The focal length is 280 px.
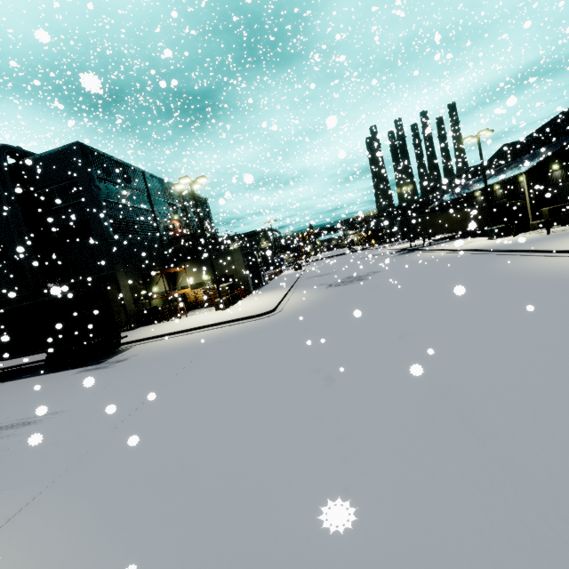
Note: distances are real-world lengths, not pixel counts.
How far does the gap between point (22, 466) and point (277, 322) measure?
10128 millimetres

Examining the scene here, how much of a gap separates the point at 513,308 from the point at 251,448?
869 cm

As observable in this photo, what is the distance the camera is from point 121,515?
165 inches

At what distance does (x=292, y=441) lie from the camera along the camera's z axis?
4.96m

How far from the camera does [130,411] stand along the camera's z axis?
787 centimetres

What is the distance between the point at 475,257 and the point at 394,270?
5.57 meters

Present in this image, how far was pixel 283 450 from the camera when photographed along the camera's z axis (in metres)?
4.79

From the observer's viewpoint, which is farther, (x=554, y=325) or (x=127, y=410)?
(x=127, y=410)

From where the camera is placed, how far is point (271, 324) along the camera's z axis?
14.5m

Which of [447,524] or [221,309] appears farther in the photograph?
[221,309]

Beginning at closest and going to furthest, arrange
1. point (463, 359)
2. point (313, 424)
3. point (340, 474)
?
point (340, 474) < point (313, 424) < point (463, 359)

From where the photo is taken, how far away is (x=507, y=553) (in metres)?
2.63

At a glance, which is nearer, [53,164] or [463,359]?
[463,359]

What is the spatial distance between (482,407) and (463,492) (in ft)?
5.99

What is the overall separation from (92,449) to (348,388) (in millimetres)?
5845

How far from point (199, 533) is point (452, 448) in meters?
3.54

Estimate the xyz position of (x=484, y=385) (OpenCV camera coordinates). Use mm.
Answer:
(3678, 1859, 5242)

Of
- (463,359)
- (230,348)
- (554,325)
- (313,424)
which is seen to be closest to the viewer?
(313,424)

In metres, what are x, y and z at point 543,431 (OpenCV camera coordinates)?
(3.54, 2.01, 3.88)

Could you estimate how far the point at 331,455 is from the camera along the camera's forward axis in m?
4.38

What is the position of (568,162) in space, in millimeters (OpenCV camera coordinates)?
(28331, -12192, 28375)

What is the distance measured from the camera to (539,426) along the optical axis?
399 cm

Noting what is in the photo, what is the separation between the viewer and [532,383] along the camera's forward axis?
495 centimetres
